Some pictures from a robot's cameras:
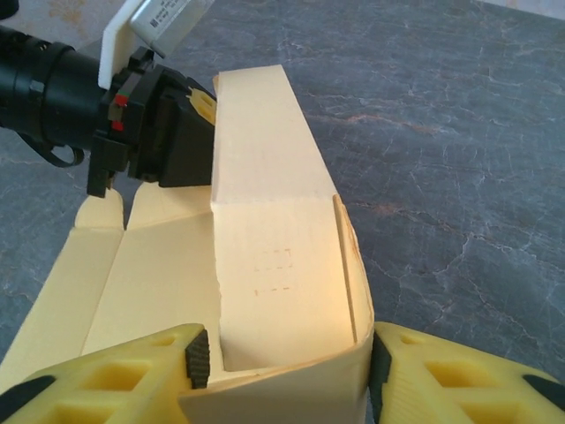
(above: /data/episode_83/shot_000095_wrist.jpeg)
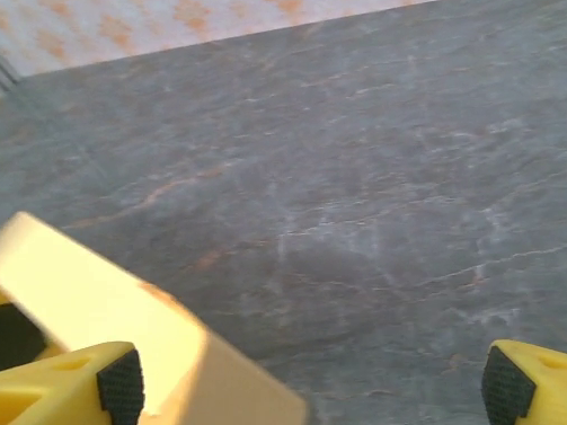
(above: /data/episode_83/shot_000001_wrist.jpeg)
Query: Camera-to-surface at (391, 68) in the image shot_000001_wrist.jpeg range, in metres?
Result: ~0.42 metres
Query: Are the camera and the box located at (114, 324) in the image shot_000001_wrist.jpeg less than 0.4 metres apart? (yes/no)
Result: yes
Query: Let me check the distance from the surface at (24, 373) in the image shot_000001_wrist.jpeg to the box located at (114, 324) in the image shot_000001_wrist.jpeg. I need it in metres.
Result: ~0.12 metres
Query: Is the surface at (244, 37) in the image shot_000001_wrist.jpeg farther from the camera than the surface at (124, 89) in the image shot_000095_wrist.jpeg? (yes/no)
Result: yes
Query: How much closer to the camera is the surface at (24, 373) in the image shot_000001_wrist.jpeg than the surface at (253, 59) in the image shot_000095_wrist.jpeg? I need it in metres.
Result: 0.36 metres
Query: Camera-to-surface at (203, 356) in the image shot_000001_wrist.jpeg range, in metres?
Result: ~0.17 metres
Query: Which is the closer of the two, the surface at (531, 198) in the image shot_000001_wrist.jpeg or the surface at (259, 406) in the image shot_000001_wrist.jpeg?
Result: the surface at (259, 406) in the image shot_000001_wrist.jpeg
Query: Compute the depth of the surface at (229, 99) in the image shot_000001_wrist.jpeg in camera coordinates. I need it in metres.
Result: ~0.49 metres
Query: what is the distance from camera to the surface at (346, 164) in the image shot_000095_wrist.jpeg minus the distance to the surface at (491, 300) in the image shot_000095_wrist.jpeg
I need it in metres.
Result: ~0.09 metres
